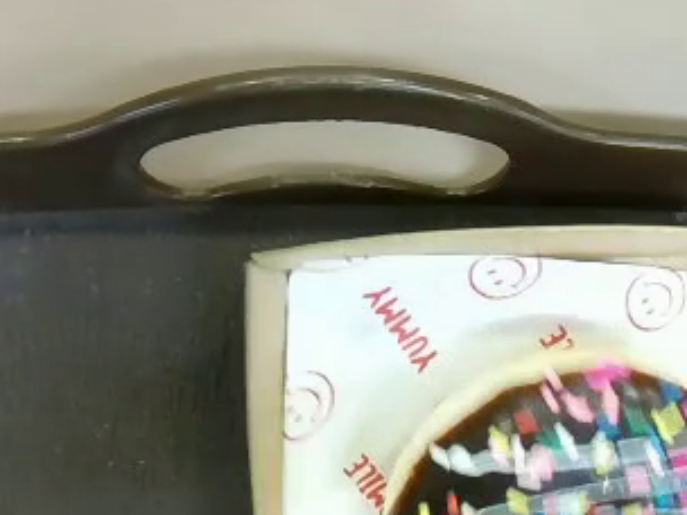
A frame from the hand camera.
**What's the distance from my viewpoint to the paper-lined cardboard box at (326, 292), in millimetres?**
It's 194 millimetres away.

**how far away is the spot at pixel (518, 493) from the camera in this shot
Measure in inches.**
6.9 inches or so.

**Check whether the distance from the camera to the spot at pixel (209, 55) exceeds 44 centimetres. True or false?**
False.

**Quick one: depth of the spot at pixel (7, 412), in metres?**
It's 0.206 metres away.

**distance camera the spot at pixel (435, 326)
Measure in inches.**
Estimated at 7.8 inches.

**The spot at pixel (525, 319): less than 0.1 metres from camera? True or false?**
False.

